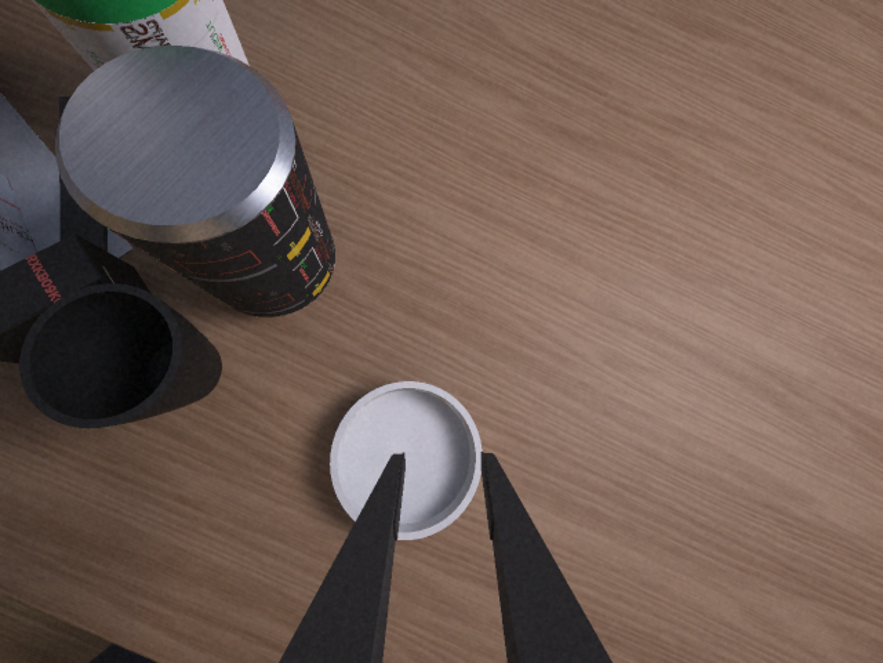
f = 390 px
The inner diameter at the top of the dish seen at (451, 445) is 73 millimetres.
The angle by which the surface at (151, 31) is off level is 90°.
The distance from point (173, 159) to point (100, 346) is 110 millimetres.
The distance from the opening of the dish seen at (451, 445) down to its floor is 14 millimetres.
